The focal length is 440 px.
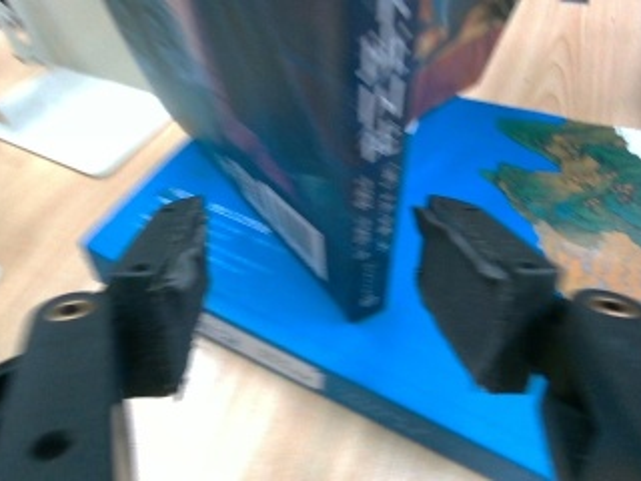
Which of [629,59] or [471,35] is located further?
[629,59]

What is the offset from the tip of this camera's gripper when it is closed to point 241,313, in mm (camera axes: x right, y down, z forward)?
(-31, 26, 53)

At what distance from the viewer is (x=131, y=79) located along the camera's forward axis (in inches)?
12.04

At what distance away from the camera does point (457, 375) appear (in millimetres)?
151

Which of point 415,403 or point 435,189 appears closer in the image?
point 415,403

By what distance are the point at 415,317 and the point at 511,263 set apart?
0.090 metres

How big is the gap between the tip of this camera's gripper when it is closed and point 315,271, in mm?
57

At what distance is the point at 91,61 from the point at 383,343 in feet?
0.984

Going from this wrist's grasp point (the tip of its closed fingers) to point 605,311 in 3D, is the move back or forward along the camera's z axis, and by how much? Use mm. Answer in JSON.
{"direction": "back", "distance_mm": 39}

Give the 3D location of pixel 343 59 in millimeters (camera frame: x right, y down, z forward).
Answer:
(4, -36, 86)

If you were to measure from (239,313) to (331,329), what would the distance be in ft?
0.117

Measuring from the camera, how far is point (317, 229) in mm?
143

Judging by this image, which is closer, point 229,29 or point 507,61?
point 229,29

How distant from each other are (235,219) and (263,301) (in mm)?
44

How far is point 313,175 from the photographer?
12.5cm

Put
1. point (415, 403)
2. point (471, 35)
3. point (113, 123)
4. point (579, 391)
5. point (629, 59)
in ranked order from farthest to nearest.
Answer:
point (629, 59) → point (113, 123) → point (471, 35) → point (415, 403) → point (579, 391)

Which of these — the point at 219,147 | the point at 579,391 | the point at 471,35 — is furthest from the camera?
the point at 471,35

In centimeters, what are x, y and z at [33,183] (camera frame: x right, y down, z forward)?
(-17.7, -3.5, 25.4)

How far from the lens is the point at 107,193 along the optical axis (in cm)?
24.8

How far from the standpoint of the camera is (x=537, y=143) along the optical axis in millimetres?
218

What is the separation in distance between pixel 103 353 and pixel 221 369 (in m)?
0.129

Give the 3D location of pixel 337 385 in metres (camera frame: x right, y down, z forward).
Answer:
(0.006, 0.053, 0.159)

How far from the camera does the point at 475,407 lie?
145 millimetres

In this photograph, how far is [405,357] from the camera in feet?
0.507

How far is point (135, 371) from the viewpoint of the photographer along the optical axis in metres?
0.079

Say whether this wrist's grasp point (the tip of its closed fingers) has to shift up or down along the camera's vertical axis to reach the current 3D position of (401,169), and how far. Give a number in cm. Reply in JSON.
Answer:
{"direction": "up", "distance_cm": 1.8}

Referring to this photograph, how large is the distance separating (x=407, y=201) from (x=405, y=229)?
0.016 metres
